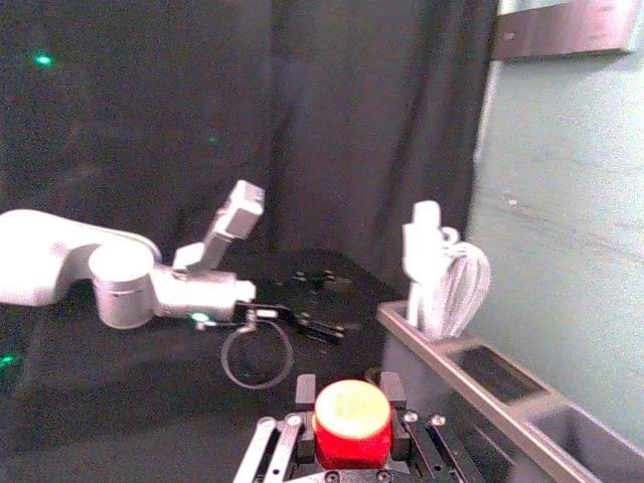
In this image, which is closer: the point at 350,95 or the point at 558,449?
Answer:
Comparing the point at 350,95 and the point at 558,449, the smaller distance from the camera belongs to the point at 558,449.
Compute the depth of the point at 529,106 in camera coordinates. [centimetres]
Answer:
From the lens, the point at 529,106 is about 81.8 cm away.
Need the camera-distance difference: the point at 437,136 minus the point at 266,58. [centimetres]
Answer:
Relative to the point at 266,58, the point at 437,136 is further back by 17.0 cm.
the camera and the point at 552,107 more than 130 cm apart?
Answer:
Nope
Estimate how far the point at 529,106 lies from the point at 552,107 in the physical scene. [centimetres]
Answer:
A straight line from the point at 552,107 to the point at 529,106 would be 5.0 cm long.
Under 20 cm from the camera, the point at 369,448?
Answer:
Yep
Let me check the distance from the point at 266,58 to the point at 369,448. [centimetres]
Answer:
Taking depth into account, the point at 266,58 and the point at 369,448 are 75.1 cm apart.
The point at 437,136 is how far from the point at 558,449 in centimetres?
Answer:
The point at 558,449 and the point at 437,136 sit about 79.2 cm from each other.
